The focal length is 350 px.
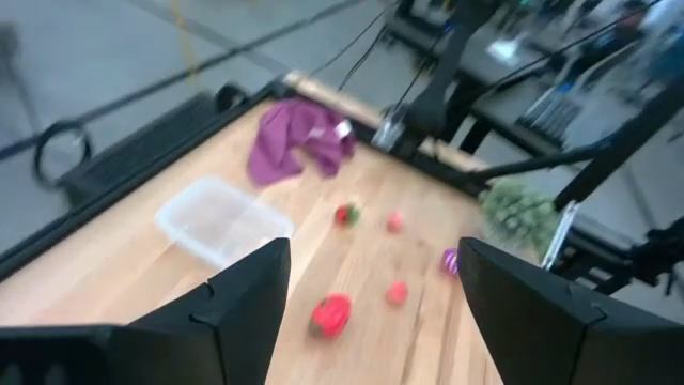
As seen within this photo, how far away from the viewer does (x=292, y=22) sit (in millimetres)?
3479

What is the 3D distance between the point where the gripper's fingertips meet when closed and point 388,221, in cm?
56.3

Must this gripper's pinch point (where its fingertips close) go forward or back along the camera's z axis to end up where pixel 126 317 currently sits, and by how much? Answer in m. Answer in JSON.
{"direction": "forward", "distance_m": 0.309}

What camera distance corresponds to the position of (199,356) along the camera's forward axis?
0.172 ft

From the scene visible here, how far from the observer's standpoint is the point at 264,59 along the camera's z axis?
2825 millimetres

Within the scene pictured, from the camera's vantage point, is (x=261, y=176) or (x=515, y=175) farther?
(x=515, y=175)

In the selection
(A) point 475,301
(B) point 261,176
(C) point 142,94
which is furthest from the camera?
(C) point 142,94

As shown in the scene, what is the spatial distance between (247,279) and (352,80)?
9.412 ft

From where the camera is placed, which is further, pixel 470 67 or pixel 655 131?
pixel 470 67

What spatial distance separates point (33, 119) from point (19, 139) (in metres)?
0.164

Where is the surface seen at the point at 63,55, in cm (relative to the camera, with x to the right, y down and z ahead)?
(-172.1, -86.2, 209.3)

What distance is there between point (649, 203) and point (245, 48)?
11.671 ft

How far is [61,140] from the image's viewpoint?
1626 mm

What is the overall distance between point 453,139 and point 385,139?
30.3 cm

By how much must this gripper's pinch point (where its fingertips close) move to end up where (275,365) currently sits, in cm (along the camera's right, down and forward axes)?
(-9.7, 19.2, 32.1)

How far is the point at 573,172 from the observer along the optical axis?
29.61 inches

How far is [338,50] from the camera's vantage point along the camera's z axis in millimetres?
3265

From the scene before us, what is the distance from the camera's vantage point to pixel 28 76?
6.174 ft

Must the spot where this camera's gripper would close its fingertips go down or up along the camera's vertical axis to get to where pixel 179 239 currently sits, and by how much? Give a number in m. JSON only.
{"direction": "down", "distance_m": 0.040}

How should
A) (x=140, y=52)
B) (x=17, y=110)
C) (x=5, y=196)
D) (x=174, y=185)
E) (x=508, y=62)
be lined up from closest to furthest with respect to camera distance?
(x=174, y=185) < (x=508, y=62) < (x=5, y=196) < (x=17, y=110) < (x=140, y=52)

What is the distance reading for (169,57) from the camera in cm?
242.7

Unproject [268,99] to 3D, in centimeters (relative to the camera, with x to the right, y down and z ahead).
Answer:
(-18.6, -23.4, 84.3)

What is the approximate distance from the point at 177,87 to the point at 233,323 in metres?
2.531

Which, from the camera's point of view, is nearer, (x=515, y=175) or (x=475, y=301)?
(x=475, y=301)

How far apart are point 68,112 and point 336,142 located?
1795mm

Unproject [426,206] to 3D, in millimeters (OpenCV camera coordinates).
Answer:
(176, 23, 743)

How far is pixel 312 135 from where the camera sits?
2.386 feet
